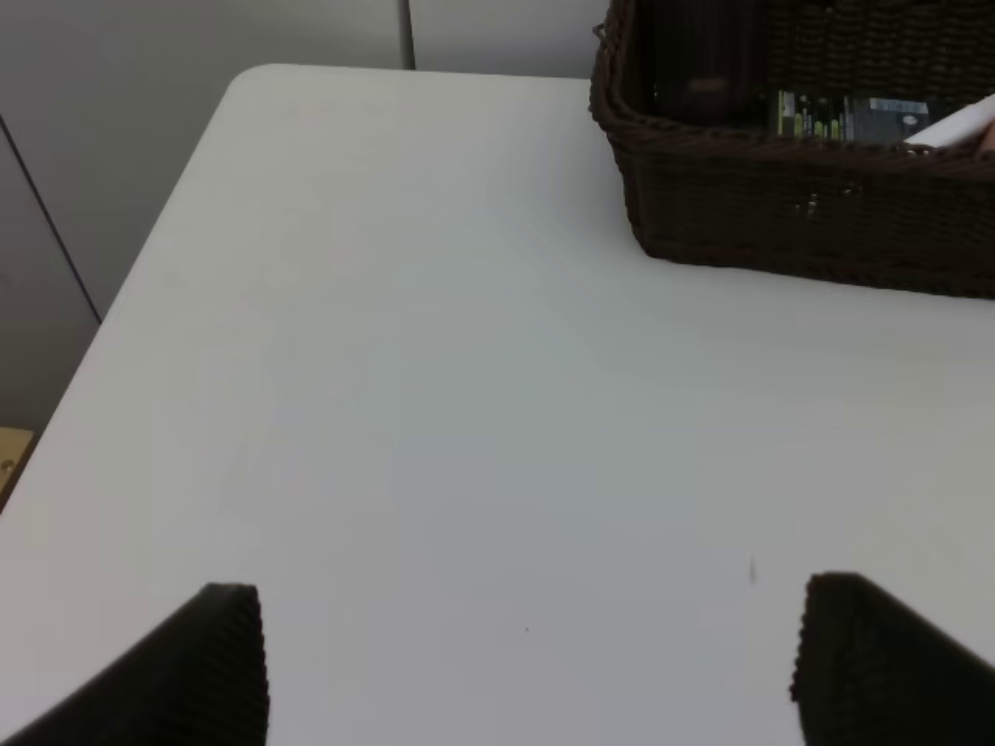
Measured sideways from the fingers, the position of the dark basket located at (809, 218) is 0.155 metres to the right.
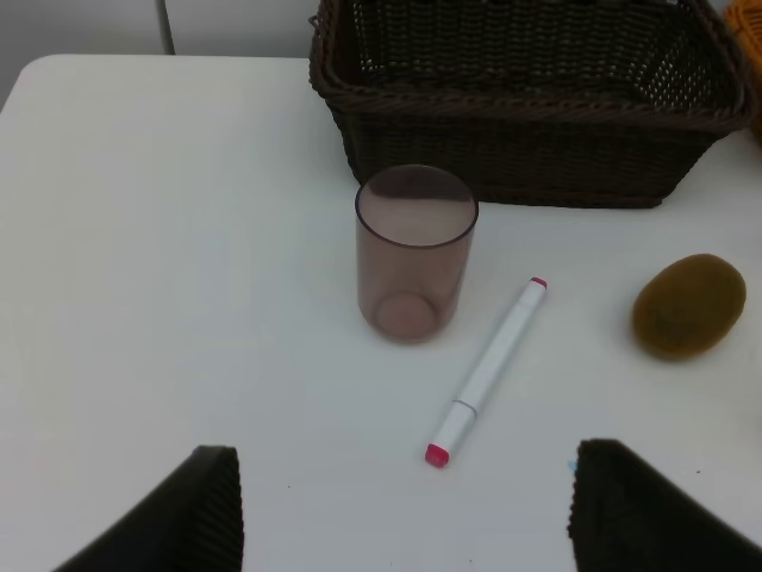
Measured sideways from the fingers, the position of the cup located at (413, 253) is 0.013 metres to the right.
